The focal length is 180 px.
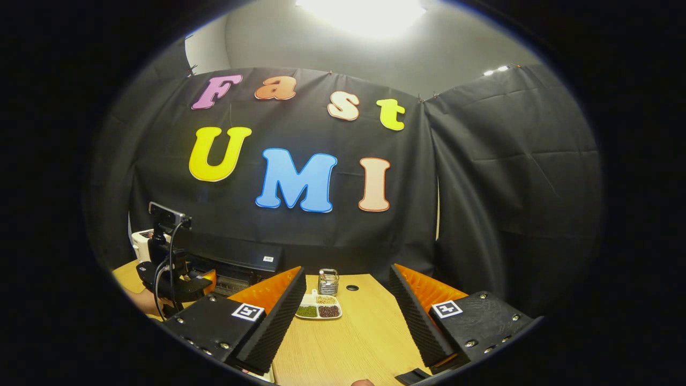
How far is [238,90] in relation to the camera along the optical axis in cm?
61.4

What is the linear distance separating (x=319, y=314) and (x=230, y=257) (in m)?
0.326

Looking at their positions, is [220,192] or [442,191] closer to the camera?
[220,192]

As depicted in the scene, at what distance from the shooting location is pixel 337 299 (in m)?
0.510

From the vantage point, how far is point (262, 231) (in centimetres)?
63.4

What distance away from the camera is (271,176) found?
64.7 cm

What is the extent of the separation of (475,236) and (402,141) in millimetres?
668

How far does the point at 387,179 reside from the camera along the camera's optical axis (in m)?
0.796

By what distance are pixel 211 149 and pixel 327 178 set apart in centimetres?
56.5

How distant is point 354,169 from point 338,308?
62.9 cm

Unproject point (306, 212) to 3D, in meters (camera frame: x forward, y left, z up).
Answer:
(0.688, 0.154, -0.074)

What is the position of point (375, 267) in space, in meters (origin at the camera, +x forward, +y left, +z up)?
(0.776, -0.156, -0.400)

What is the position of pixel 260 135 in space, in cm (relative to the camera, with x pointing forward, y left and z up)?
(64.2, 36.9, 30.4)

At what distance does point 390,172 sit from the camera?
804 mm

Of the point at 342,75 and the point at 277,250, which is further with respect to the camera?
the point at 342,75

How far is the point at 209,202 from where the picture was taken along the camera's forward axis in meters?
0.575

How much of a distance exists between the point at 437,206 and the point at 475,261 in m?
0.403

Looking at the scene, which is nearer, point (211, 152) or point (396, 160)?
point (211, 152)

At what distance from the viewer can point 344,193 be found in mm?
732

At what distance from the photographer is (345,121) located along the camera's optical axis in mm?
758

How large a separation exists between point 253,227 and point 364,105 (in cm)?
86.6
